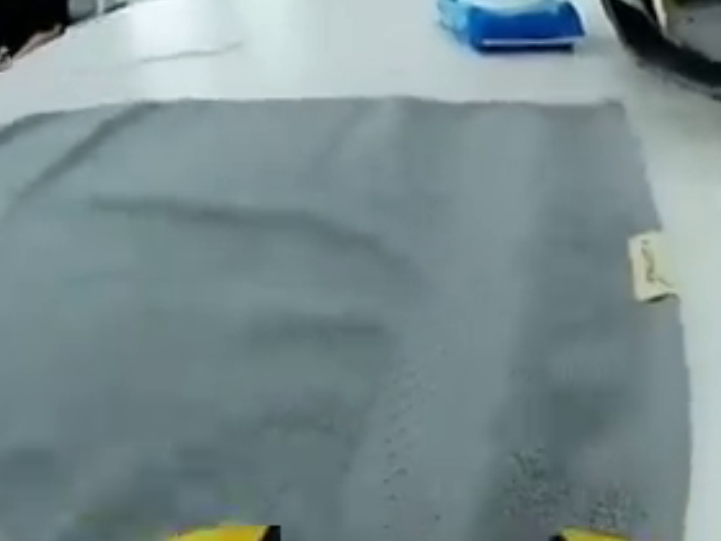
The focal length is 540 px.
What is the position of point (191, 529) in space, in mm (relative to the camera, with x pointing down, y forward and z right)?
(73, 137, -49)

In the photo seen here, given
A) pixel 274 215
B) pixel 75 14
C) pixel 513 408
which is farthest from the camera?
pixel 75 14

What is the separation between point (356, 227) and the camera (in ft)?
0.803

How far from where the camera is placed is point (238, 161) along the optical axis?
0.318 meters

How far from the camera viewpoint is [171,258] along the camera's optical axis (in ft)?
0.803

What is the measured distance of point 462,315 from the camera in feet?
0.630

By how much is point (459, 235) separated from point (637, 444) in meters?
0.120

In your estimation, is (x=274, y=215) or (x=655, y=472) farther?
(x=274, y=215)

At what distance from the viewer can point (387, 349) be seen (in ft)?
0.605

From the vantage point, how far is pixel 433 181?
0.883 feet

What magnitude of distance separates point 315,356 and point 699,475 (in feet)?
0.426

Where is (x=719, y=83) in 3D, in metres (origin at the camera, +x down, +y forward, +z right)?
(-0.142, 0.324, 0.265)

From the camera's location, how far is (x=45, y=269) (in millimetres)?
256

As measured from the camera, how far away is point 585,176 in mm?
260

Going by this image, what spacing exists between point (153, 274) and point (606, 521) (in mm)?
207

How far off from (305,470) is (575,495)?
0.252ft

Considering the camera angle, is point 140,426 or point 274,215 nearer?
point 140,426

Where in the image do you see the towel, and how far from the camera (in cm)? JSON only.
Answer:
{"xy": [256, 315], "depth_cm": 20.6}
